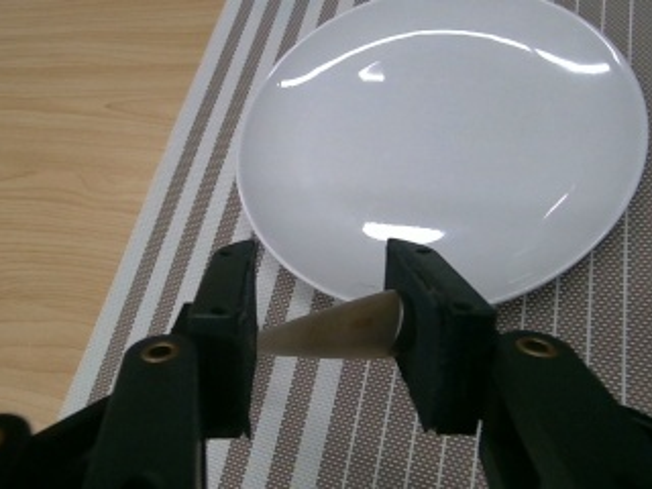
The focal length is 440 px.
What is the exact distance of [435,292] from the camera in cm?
8.2

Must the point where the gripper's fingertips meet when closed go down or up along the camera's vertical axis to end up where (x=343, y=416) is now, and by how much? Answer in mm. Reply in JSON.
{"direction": "down", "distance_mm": 72}

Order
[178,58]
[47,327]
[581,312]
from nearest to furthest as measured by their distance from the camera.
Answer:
[581,312] < [47,327] < [178,58]

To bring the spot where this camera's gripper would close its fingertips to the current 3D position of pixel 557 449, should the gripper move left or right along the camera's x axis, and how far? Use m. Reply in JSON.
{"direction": "right", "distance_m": 0.029}

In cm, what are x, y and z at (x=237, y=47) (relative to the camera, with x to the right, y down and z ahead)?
(-6.5, -14.4, 31.8)

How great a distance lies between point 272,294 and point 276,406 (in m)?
0.058

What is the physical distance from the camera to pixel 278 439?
209mm

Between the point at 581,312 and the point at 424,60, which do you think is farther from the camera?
the point at 424,60

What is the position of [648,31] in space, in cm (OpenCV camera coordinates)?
(17.2, -11.4, 25.4)

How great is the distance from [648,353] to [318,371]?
0.458 feet

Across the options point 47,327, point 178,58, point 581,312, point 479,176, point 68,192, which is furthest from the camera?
point 178,58

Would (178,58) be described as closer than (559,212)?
No

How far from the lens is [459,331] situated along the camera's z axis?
75 millimetres

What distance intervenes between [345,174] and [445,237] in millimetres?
66

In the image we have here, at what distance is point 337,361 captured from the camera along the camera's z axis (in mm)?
218

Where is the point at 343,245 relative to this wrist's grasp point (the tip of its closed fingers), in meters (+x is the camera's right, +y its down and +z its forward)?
(0.010, -0.008, 0.123)

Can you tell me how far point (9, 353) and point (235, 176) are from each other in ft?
0.594

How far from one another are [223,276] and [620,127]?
0.219m

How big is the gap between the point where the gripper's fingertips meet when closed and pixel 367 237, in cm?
12.7

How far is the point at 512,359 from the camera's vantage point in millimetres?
71

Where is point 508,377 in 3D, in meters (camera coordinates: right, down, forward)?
(0.027, 0.020, 0.069)

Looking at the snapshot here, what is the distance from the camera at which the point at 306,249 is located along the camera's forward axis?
232mm

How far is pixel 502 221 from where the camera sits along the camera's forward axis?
226mm

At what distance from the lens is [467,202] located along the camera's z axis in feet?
0.767

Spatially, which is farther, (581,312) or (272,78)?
(272,78)

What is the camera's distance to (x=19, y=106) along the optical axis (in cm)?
34.9
